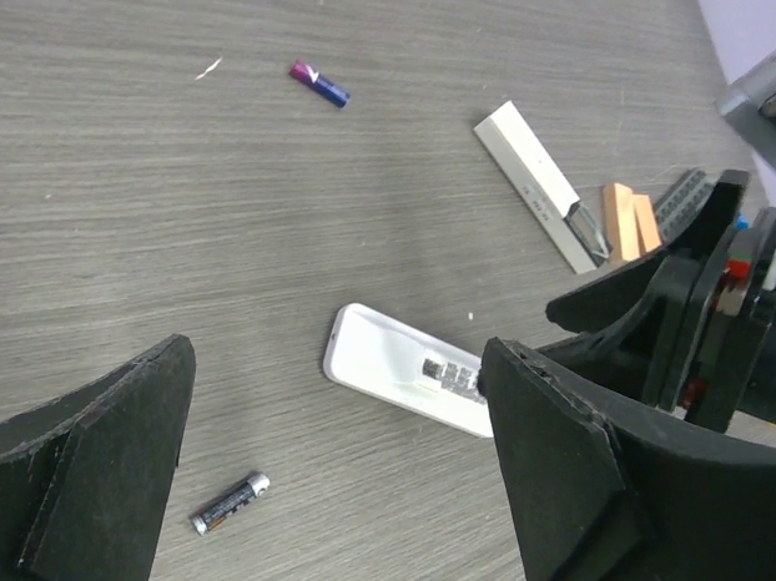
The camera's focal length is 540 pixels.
**Question:** Which is closer, the dark battery @ (253, 486) or the purple battery @ (305, 72), to the gripper fingertips? Tell me briefly.
**Answer:** The answer is the dark battery.

